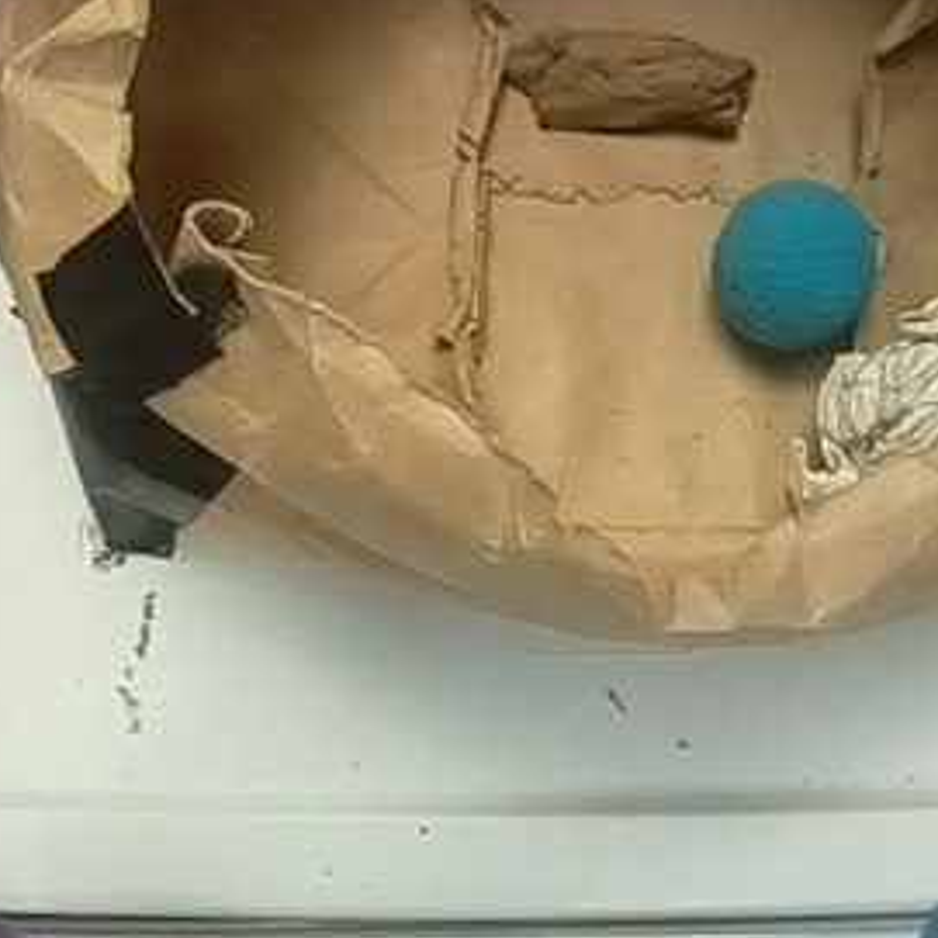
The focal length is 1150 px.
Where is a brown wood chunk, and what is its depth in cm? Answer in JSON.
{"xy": [635, 77], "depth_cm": 28.3}
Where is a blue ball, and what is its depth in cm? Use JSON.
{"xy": [801, 264], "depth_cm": 26.2}
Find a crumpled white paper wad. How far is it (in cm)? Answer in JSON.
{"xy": [912, 399], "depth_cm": 25.5}
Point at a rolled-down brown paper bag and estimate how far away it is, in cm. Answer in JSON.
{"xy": [88, 50], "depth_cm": 18.8}
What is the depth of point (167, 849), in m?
0.280
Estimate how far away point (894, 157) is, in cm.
28.9
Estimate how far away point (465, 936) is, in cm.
27.6
